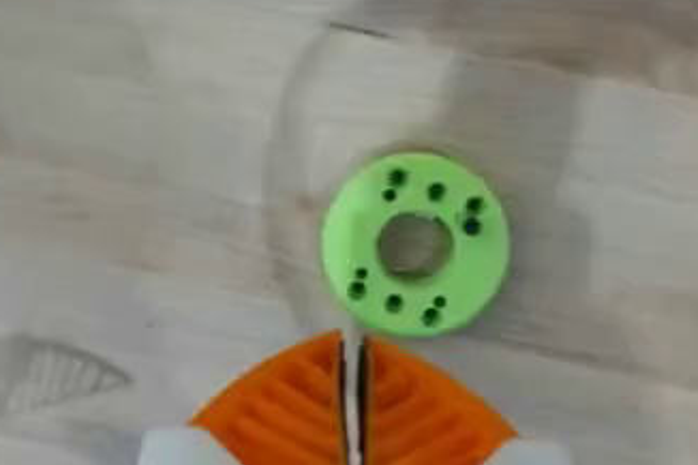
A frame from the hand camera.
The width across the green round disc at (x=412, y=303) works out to 8.8 centimetres.
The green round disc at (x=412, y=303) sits 37.9 centimetres from the camera.
